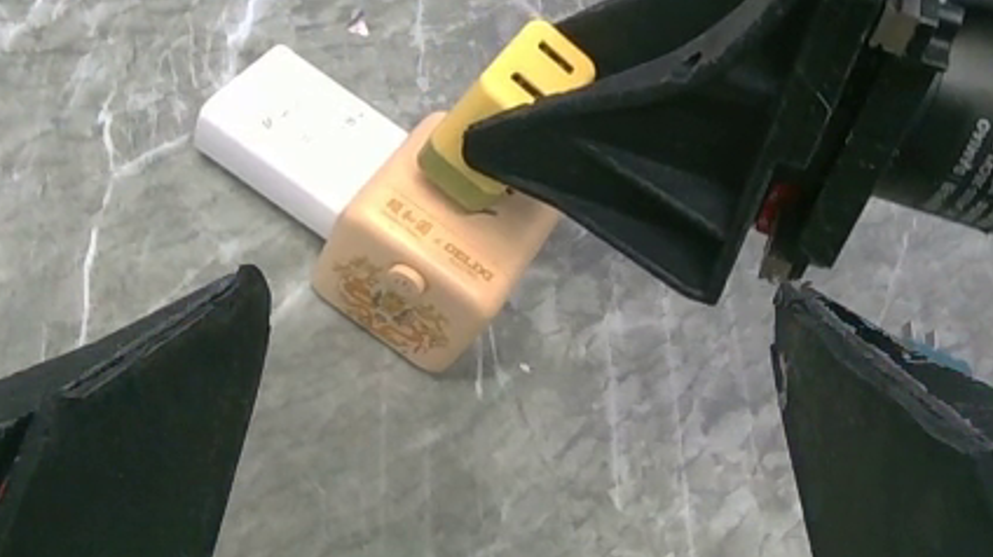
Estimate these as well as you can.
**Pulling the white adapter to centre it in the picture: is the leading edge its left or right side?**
right

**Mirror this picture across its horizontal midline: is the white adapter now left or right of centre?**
left

